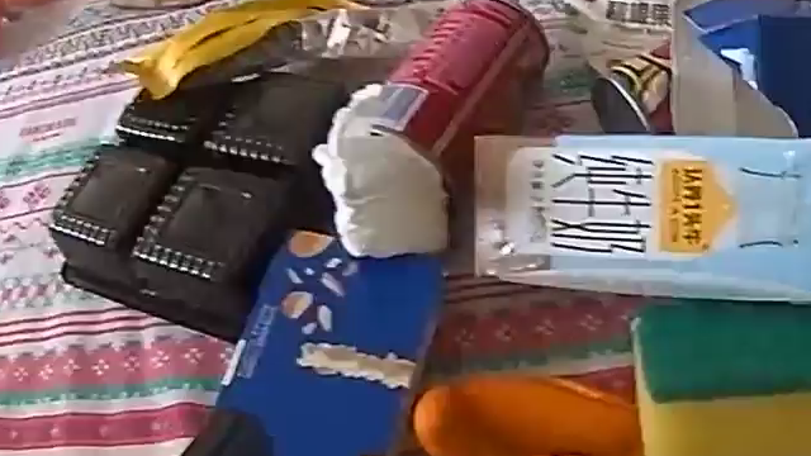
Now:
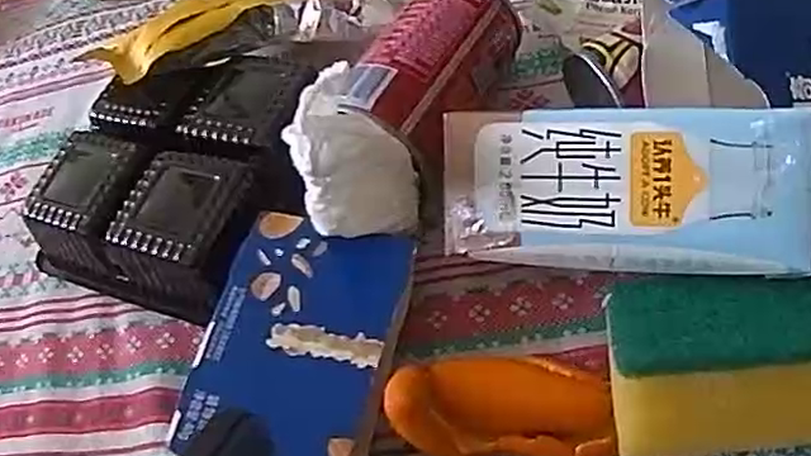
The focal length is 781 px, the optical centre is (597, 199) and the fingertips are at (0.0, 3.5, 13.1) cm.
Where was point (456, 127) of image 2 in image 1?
[487, 150]
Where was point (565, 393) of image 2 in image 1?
[593, 414]
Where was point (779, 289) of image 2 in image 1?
[805, 315]
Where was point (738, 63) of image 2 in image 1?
[766, 91]
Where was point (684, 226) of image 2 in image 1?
[713, 252]
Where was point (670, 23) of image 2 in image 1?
[700, 49]
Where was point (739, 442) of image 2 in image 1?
out of view
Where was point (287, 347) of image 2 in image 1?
[317, 366]
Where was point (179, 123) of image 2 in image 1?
[207, 139]
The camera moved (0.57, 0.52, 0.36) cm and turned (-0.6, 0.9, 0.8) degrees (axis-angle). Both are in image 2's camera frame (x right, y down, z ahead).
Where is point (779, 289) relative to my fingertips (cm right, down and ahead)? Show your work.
Match in image 1: (805, 315)
Lens distortion: too large to triangulate
Depth by eye ~ 22.5 cm
Right of the camera ~ 5.4 cm
Down from the camera ~ 2.7 cm
From the fingertips = (right, down, depth) - fingertips = (5.4, 2.7, 22.5) - (0.0, 3.5, 13.1) = (5.4, -0.8, 9.4) cm
Between the fingers? no
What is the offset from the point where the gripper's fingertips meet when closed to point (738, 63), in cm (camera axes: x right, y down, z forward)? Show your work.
Match in image 1: (766, 91)
Lens distortion: small
Corrected for the turn = (766, 91) rotated by (0.6, -0.9, -0.8) degrees = (752, 81)
Disparity in y = 81 - 63 = 18 px
Pixels from centre = 81 - 199 = -118 px
Depth = (focal length * move down - pixels from centre * move ahead) / disparity = (781 * 0.52 - (-118) * 0.36) / 18 = (406.12 - (-42.48)) / 18 = 448.6 / 18 = 24.9 cm
Right of the camera = (x - centre x) * depth / focal length = (738 - 597) * 24.9 / 781 = 4.5 cm
Down from the camera = (y - centre y) * depth / focal length = (63 - 199) * 24.9 / 781 = -4.3 cm
From the fingertips = (right, down, depth) - fingertips = (4.5, -4.3, 24.9) - (0.0, 3.5, 13.1) = (4.5, -7.8, 11.8) cm
Between the fingers? no
